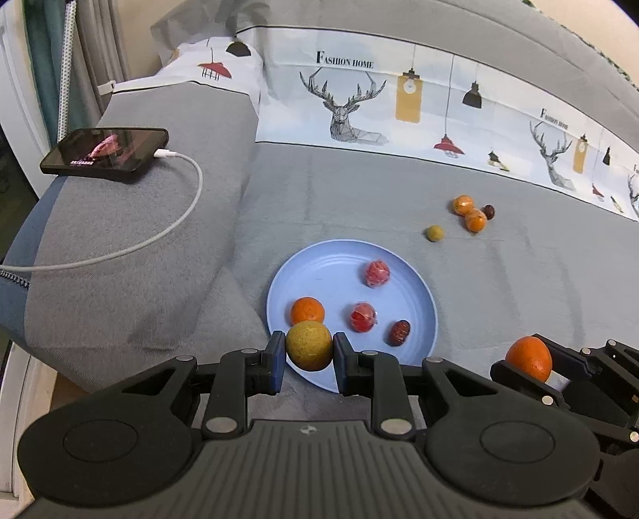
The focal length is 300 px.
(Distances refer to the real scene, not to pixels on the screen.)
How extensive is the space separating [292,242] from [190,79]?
310 mm

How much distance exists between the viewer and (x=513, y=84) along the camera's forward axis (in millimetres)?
510

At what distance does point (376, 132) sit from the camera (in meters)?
0.588

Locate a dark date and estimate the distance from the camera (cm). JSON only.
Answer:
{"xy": [399, 332], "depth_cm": 31.9}

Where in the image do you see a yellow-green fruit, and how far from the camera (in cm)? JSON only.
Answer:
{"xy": [308, 345], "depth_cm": 13.2}

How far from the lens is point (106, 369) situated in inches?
6.32

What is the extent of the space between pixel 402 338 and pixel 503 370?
17.3 cm

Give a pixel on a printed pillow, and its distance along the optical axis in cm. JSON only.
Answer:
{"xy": [399, 104], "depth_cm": 57.9}

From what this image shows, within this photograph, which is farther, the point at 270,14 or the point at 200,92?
the point at 270,14

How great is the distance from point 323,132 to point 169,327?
0.506 m

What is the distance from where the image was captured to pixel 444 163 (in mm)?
559

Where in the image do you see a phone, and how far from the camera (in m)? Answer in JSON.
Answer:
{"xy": [105, 149], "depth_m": 0.237}

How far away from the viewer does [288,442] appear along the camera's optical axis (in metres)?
0.055

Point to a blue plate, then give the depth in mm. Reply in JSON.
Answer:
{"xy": [320, 276], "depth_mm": 366}

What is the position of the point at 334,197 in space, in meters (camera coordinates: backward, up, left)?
(-0.465, 0.110, -0.036)

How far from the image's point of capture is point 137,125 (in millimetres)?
290

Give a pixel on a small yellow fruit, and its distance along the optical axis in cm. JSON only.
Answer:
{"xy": [434, 232], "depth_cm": 42.3}

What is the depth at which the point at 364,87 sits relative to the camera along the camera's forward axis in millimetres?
565

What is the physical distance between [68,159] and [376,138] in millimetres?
557

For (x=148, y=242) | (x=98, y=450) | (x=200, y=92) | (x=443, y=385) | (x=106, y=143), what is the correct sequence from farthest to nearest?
(x=200, y=92) → (x=106, y=143) → (x=148, y=242) → (x=443, y=385) → (x=98, y=450)

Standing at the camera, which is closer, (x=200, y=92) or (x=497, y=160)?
(x=200, y=92)

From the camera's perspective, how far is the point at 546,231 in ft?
1.539

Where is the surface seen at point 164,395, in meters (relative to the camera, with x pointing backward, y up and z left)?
(-0.068, -0.035, 0.040)
